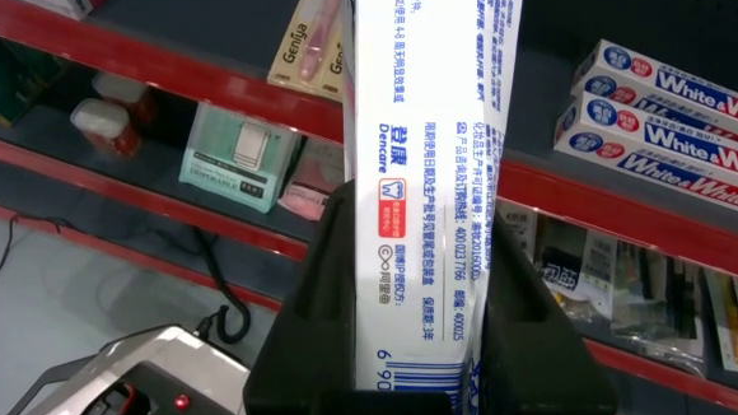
1. What's the camera's distance to the spot at pixel (115, 378)? (in cm)
Around 87.4 cm.
2. Please tell me the depth of the spot at pixel (118, 130) as seen from the camera. (in cm)
Around 71.6 cm.
3. How far does the camera sit from the spot at pixel (229, 269)? (in cm)
Around 111.4 cm.
4. How far does the camera sit from the spot at pixel (559, 117)? (in cm)
Around 39.2 cm.
5. Work out how far the spot at pixel (66, 259) is from the camera's viewpoint. (in cm)
Around 115.7 cm.
6. Of the two, the spot at pixel (252, 194) and the spot at pixel (695, 233), which one is farther back?
The spot at pixel (252, 194).
7. What is the true 3D distance from the spot at pixel (252, 194) to the spot at pixel (118, 130)? (in cm)
Around 25.1 cm.
